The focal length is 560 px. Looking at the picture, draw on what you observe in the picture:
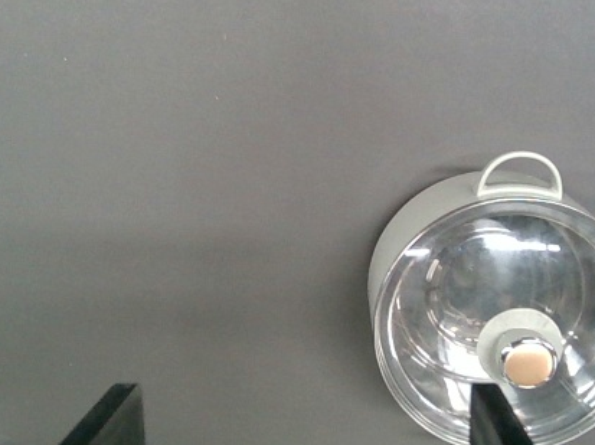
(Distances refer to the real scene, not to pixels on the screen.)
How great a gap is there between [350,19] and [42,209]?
1.308 feet

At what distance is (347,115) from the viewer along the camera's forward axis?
576 millimetres

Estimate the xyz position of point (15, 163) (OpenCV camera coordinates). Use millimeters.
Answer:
(-311, -66, 631)

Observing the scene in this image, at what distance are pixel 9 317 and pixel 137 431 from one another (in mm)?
608

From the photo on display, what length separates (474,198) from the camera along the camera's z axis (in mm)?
468

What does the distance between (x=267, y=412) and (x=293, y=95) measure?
0.374m

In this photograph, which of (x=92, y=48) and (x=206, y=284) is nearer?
(x=92, y=48)

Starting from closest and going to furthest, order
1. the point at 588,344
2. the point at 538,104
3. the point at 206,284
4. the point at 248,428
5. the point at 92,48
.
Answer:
the point at 588,344 → the point at 538,104 → the point at 92,48 → the point at 206,284 → the point at 248,428

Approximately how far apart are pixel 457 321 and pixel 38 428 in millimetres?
531

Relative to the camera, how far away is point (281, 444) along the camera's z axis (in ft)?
2.252

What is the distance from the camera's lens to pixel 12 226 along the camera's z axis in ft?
2.137

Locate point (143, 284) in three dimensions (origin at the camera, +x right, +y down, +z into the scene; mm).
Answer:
(-175, 70, 652)

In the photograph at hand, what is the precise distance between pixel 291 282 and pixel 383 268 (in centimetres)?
14.6

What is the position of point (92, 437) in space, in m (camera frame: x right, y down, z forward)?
(-0.045, 0.048, 0.128)

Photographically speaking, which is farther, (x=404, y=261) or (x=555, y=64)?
(x=555, y=64)

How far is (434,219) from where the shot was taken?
18.52 inches

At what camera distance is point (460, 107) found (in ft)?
1.841

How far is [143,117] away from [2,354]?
346mm

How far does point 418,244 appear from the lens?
0.476 m

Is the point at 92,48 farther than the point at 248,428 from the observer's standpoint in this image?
No

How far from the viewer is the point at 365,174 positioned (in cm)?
59.0

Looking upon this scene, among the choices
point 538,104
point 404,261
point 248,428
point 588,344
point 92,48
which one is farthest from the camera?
point 248,428

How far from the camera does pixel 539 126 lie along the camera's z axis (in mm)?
557
